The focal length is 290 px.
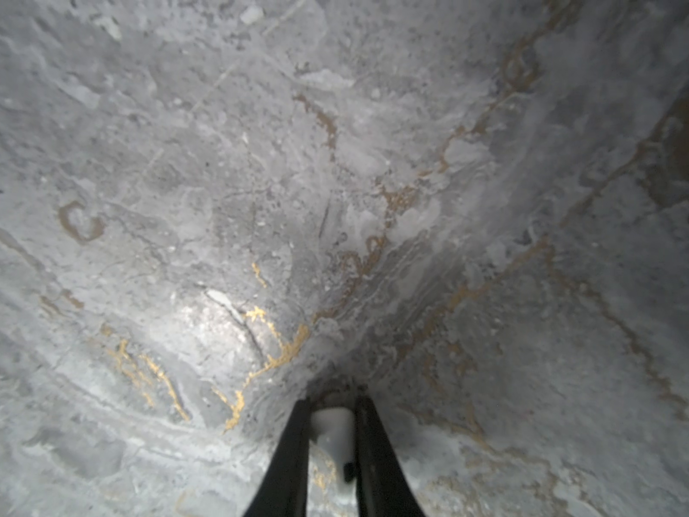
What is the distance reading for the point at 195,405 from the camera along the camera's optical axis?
3.89 inches

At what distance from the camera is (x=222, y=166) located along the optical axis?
0.277ft

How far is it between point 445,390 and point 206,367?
8.0cm

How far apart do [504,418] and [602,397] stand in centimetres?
3.1

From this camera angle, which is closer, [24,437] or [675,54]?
[675,54]

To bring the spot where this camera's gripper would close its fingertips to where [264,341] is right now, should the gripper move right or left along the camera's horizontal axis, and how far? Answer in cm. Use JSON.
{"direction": "left", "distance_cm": 2.2}

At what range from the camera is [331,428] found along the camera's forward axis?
0.089 metres

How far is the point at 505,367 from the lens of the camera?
0.315ft

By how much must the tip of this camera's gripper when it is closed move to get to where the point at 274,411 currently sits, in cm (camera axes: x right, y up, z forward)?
(-1.9, -0.1, 0.4)

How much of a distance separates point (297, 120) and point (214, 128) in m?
0.025

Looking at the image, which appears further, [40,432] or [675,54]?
[40,432]

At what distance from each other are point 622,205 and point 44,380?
19.4 cm

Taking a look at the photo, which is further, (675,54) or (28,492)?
(28,492)

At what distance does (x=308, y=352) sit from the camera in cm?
9.5

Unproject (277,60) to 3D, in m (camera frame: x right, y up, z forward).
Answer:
(-0.019, 0.052, 0.079)

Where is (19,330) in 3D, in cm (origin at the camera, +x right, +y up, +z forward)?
(-11.1, -2.3, 9.4)

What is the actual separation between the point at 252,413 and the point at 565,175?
0.120 m

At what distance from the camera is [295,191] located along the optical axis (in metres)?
0.086

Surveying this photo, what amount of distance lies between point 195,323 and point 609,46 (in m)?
0.141

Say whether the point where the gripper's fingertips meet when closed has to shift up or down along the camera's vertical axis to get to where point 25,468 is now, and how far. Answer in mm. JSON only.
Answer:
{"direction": "down", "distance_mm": 25}

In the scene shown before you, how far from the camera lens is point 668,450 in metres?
0.101

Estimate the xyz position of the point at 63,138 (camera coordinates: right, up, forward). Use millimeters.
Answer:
(-85, 34, 83)

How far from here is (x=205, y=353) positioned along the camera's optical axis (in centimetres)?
9.5

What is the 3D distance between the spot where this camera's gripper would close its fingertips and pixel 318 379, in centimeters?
1.1

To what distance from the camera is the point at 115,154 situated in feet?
0.275
